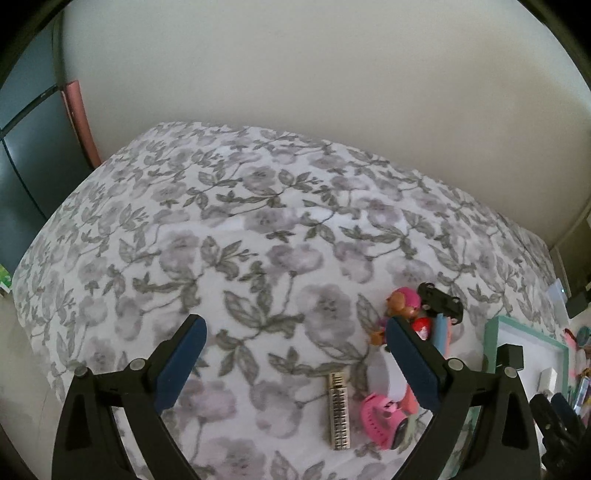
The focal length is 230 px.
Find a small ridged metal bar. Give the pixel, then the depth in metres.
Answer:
(339, 410), 0.169 metres

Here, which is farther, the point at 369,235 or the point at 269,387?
the point at 369,235

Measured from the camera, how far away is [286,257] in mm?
285

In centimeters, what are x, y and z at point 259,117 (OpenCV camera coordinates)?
(-9.1, -35.2, 50.8)

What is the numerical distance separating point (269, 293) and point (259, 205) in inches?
5.74

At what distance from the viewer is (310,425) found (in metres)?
0.174

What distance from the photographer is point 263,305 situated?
24.8 cm

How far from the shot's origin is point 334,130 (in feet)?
1.540

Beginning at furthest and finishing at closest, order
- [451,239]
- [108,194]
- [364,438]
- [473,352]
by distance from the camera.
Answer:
[108,194] → [451,239] → [473,352] → [364,438]

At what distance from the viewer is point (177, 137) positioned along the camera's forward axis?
1.621ft

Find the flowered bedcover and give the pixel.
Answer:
(258, 229)

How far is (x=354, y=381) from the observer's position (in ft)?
0.659

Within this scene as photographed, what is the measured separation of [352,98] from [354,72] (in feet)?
0.205

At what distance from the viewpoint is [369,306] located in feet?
0.823

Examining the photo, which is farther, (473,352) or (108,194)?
(108,194)

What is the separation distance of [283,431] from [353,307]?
0.512ft

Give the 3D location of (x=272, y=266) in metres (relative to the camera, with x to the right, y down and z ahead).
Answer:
(-0.028, 0.015, 0.277)

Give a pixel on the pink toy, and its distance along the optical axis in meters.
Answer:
(380, 419), 0.144 meters

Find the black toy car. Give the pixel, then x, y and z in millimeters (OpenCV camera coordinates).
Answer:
(441,301), at (178, 58, 229)

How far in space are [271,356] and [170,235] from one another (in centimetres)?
22.2

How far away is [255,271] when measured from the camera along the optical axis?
27.2cm
